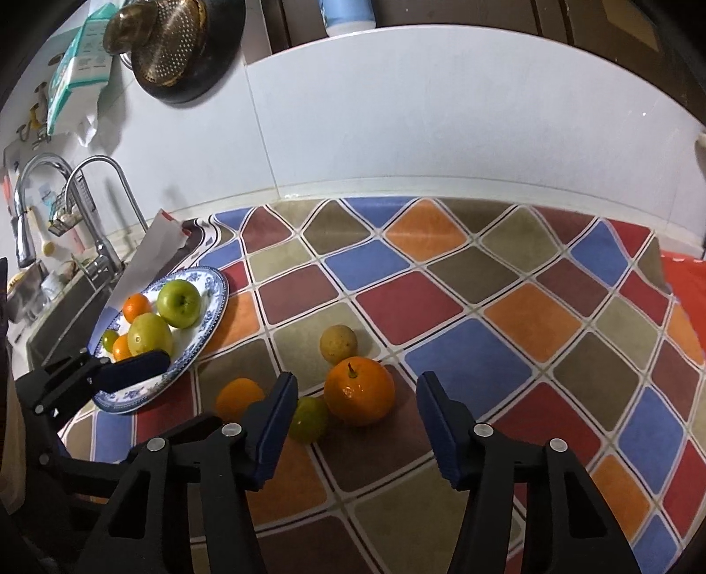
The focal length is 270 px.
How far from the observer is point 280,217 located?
13.57 inches

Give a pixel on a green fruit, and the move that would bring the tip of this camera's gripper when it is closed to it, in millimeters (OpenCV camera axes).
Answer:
[308,417], offset (-27, 26, 8)

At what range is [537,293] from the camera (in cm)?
20.8

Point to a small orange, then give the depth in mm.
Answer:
(239,397), 152 mm

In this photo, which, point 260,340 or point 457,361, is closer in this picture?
point 457,361

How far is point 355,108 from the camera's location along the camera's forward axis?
250 mm

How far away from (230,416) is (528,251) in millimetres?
309

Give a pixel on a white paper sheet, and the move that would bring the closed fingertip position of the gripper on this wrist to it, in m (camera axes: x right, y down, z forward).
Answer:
(154, 251), offset (-0.336, -0.122, 0.225)

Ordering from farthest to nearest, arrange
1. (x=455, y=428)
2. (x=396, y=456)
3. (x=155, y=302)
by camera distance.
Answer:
(x=155, y=302), (x=396, y=456), (x=455, y=428)

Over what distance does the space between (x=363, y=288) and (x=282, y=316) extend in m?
0.078

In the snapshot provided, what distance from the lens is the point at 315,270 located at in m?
0.283

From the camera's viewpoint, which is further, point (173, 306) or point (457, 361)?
point (173, 306)

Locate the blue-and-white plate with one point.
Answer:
(215, 300)

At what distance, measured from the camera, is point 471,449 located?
71mm

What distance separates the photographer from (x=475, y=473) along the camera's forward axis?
62 mm

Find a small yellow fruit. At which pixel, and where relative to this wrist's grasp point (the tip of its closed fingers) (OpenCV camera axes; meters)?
[338,343], offset (-0.013, -0.010, 0.049)

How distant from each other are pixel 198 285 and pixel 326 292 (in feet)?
0.560

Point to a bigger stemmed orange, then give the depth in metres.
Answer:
(358, 390), 0.139 metres

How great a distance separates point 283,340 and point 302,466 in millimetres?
106

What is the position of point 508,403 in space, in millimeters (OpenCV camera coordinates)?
(96, 64, 145)

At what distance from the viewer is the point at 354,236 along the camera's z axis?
1.042 ft

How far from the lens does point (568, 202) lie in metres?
0.235

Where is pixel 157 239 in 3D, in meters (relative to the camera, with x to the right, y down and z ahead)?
(-0.333, -0.108, 0.357)
